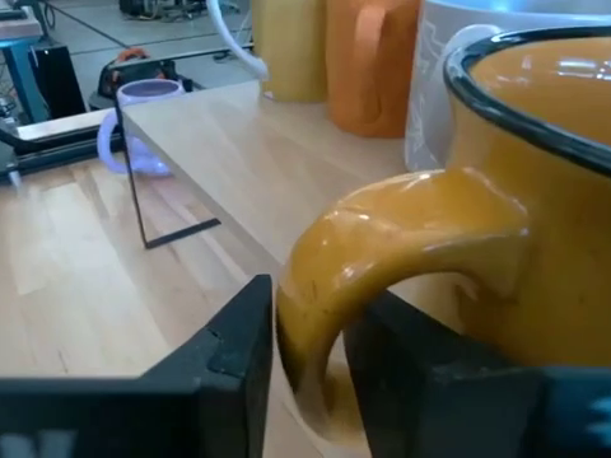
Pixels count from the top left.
Measured at the fingertips, my distance to the handle seen at 390,248 is 1.5 inches.
